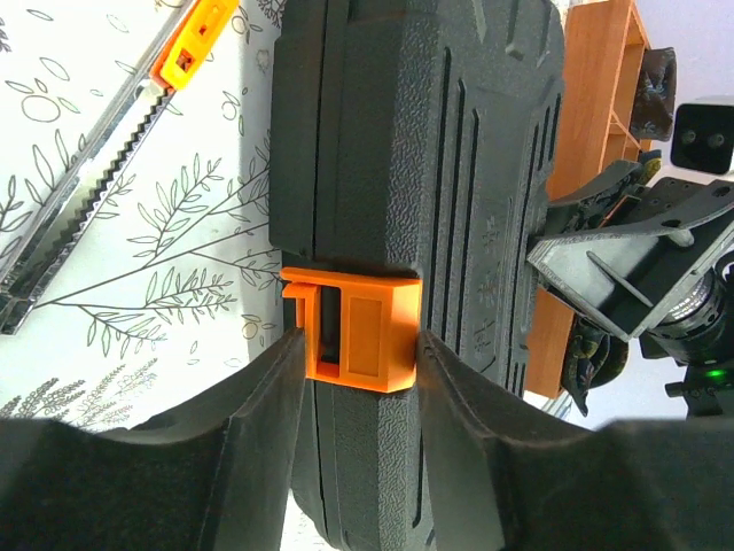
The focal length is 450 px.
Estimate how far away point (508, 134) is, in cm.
17.7
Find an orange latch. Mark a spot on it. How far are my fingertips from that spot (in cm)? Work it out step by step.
Where the fingertips would meet: at (358, 337), depth ~ 14.9 cm
Orange latch: at (381, 307), depth ~ 13.5 cm
Ahead = object depth - fingertip depth = 13.5 - 14.9 = -1.4 cm
Right of the fingertips ~ 0.7 cm
Down from the fingertips ~ -1.1 cm
Distance = sqrt(ahead**2 + right**2 + down**2) = sqrt((-1.4)**2 + 0.7**2 + (-1.1)**2) = 1.9 cm
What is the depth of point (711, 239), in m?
0.23
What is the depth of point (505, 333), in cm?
21.6
